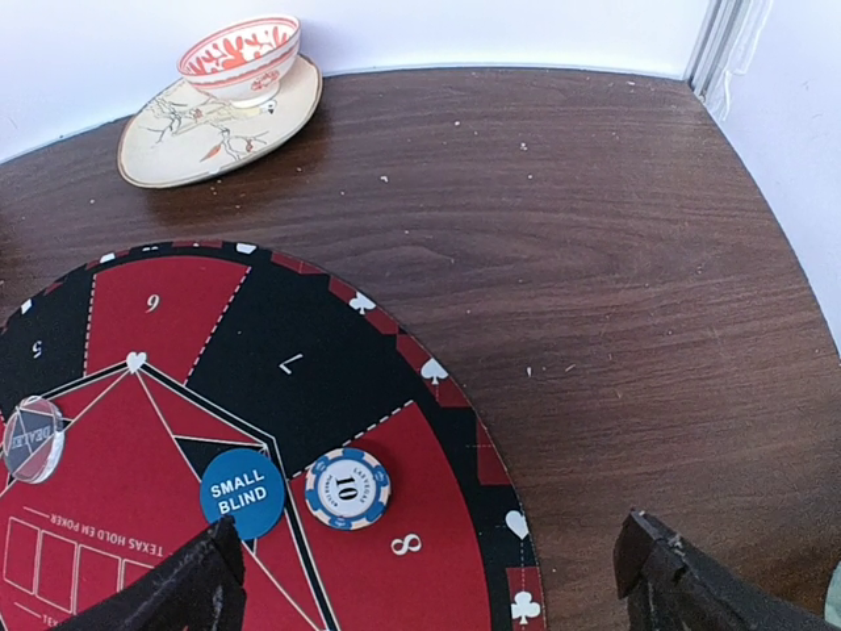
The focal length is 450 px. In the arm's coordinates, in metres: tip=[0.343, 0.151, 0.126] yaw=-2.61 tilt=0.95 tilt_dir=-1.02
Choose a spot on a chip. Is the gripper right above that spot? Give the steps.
Chip: at (348, 485)
Going straight down, the gripper lands at: (443, 552)
Error right in the picture ≈ -0.044 m
Error up in the picture ≈ 0.032 m
Picture right, in the arm's axes = (cos(yaw), sin(yaw)) = (cos(-2.61), sin(-2.61)) = (-0.862, -0.507)
Picture up, in the arm's axes = (-sin(yaw), cos(yaw)) = (0.507, -0.862)
Move = error right * picture right + error up * picture up = -0.044 * (-0.862, -0.507) + 0.032 * (0.507, -0.862) = (0.054, -0.005) m
New position = tip + move = (0.343, 0.151) + (0.054, -0.005) = (0.397, 0.146) m
Distance to move = sqrt(0.054^2 + (-0.005)^2) = 0.054 m
Lined up (within 0.02 m)? 0.054 >= 0.02, so no
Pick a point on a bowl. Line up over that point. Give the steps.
Bowl: at (246, 45)
Going straight down, the gripper lands at: (443, 552)
Error right in the picture ≈ -0.176 m
Error up in the picture ≈ 0.410 m
Picture right, in the arm's axes = (cos(yaw), sin(yaw)) = (cos(-2.61), sin(-2.61)) = (-0.862, -0.507)
Picture up, in the arm's axes = (-sin(yaw), cos(yaw)) = (0.507, -0.862)
Move = error right * picture right + error up * picture up = -0.176 * (-0.862, -0.507) + 0.410 * (0.507, -0.862) = (0.360, -0.264) m
New position = tip + move = (0.343, 0.151) + (0.360, -0.264) = (0.703, -0.113) m
Distance to move = sqrt(0.360^2 + (-0.264)^2) = 0.446 m
Lined up before the move (within 0.02 m)? 0.446 >= 0.02, so no
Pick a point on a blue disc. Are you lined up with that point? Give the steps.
Blue disc: at (243, 487)
Going straight down, the gripper lands at: (443, 552)
Error right in the picture ≈ -0.100 m
Error up in the picture ≈ 0.029 m
Picture right, in the arm's axes = (cos(yaw), sin(yaw)) = (cos(-2.61), sin(-2.61)) = (-0.862, -0.507)
Picture up, in the arm's axes = (-sin(yaw), cos(yaw)) = (0.507, -0.862)
Move = error right * picture right + error up * picture up = -0.100 * (-0.862, -0.507) + 0.029 * (0.507, -0.862) = (0.101, 0.026) m
New position = tip + move = (0.343, 0.151) + (0.101, 0.026) = (0.444, 0.177) m
Distance to move = sqrt(0.101^2 + 0.026^2) = 0.104 m
Lined up (within 0.02 m)? 0.104 >= 0.02, so no
